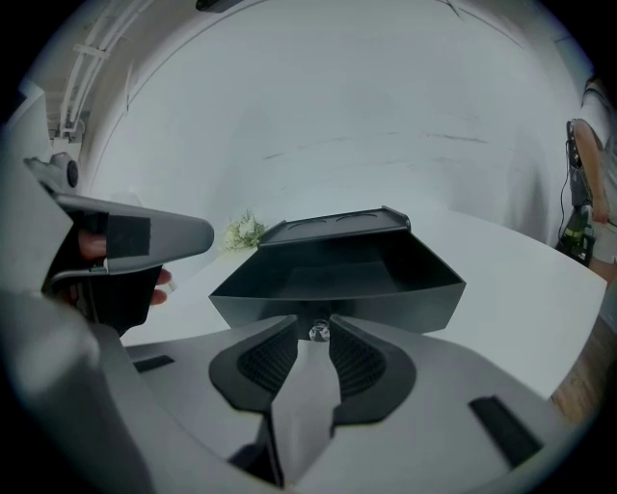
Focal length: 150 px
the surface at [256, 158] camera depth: 50.8 centimetres
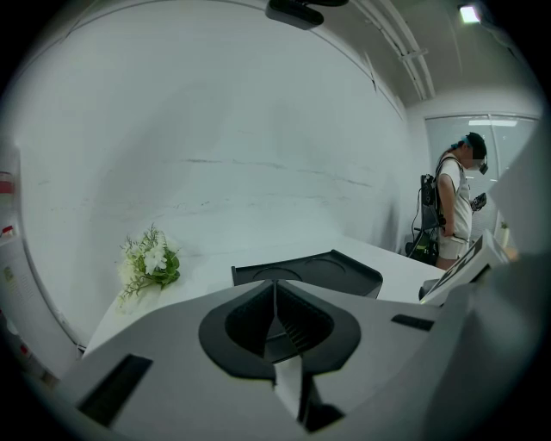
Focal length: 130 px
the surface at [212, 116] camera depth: 32.6 centimetres
